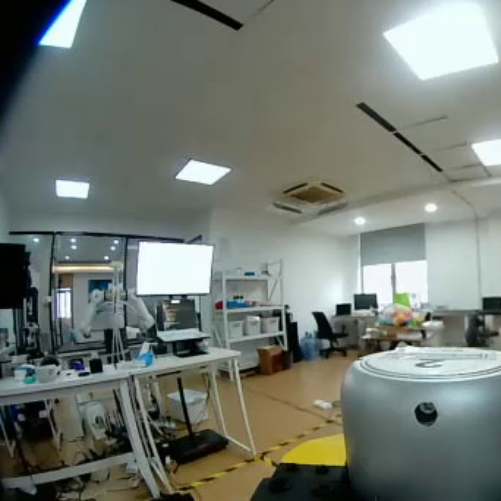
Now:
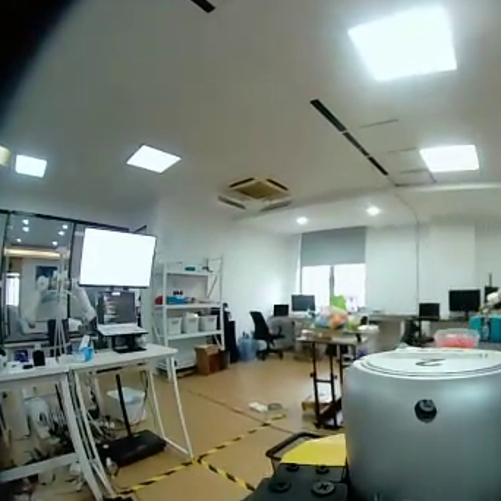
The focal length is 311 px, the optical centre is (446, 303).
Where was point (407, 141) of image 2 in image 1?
[458, 137]
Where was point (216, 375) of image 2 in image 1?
[279, 375]
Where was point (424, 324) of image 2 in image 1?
[487, 318]
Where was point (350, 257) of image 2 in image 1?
[411, 254]
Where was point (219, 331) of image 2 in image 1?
[281, 332]
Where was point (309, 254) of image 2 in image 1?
[369, 253]
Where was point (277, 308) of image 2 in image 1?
[340, 307]
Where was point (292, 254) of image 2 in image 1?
[352, 254]
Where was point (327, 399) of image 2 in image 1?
hidden
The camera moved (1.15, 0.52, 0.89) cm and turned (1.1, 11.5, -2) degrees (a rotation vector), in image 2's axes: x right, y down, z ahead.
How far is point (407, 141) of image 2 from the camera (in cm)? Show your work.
Match in image 1: (458, 137)
Lens distortion: too large to triangulate
Estimated depth: about 282.6 cm
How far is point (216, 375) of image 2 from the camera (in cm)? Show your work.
Match in image 1: (279, 375)
Lens distortion: too large to triangulate
Estimated depth: about 324.7 cm
